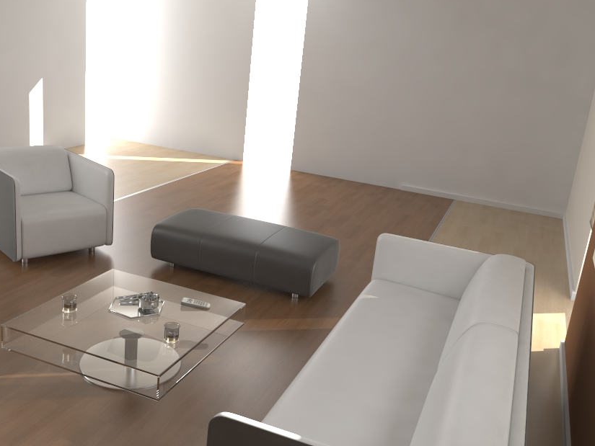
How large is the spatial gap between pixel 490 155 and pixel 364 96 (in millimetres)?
1667

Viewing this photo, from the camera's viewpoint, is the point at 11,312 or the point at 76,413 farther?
the point at 11,312

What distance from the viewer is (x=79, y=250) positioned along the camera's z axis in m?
4.92

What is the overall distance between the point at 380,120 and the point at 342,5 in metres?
1.47

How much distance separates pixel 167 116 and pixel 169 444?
678cm

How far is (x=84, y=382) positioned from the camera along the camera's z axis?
3.20m

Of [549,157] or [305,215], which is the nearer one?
[305,215]

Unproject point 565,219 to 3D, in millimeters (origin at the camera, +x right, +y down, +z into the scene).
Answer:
(2977, -41, 7231)

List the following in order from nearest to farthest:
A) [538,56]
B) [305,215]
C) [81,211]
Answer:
[81,211] < [305,215] < [538,56]

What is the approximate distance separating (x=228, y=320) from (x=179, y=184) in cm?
400

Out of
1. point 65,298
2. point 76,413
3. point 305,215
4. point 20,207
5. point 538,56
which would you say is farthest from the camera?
point 538,56

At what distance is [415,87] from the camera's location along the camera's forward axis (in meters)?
7.72

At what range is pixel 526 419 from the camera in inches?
83.5

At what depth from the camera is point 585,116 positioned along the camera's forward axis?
7162mm

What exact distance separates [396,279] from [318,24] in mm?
4893

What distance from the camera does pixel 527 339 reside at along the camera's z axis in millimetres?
2704

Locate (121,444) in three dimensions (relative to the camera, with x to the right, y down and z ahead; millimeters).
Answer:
(-768, 969, 2774)

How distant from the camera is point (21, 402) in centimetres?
298

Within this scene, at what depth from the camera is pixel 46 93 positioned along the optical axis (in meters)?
7.85

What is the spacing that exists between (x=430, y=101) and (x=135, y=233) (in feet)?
13.2

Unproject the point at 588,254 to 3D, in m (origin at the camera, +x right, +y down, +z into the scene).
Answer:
(1.72, 0.19, 3.85)

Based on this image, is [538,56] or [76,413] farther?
[538,56]

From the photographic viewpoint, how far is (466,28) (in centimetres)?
736
